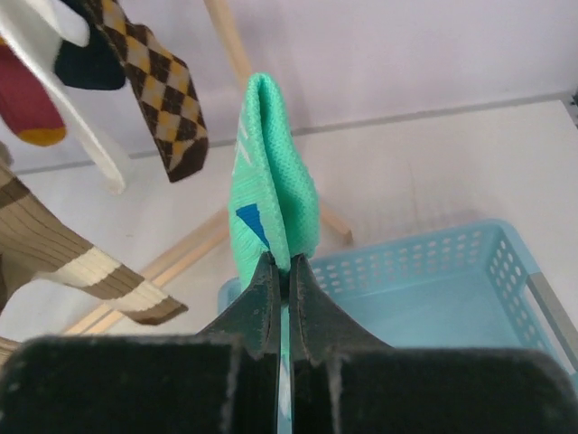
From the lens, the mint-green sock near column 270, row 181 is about 125 mm away.
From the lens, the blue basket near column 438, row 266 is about 415 mm away.
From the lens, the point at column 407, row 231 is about 479 mm away.
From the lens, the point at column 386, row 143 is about 573 mm away.
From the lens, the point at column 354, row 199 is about 529 mm away.
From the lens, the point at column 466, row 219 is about 469 mm away.
